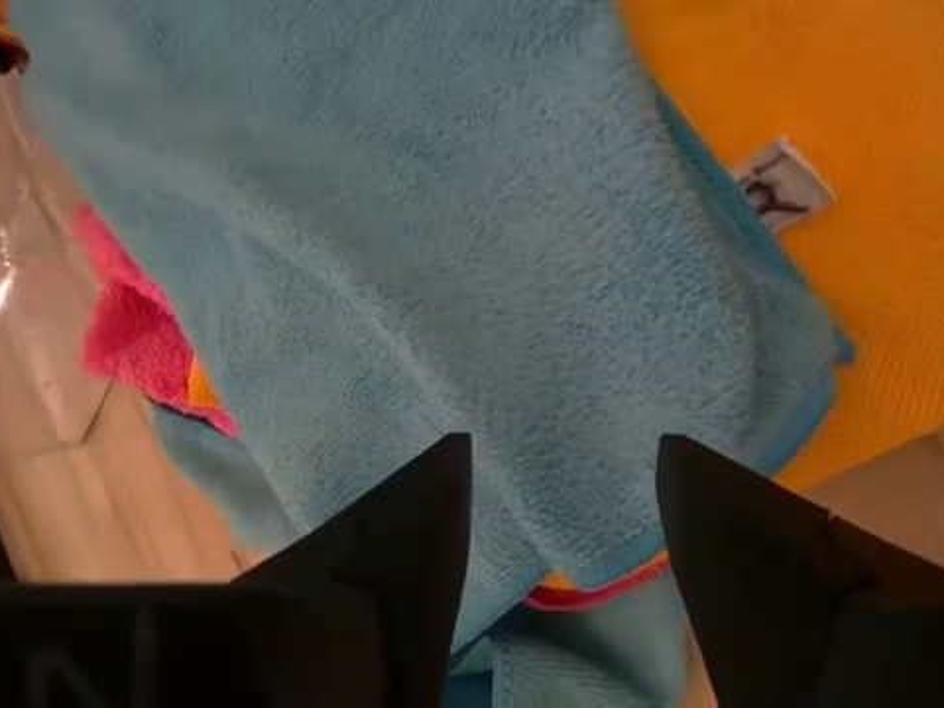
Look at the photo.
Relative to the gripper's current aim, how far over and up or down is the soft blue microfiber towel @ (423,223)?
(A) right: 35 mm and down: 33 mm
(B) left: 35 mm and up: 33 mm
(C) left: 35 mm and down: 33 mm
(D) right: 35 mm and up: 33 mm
(B)
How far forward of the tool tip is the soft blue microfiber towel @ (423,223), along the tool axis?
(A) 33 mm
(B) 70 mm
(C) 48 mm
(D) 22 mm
(B)
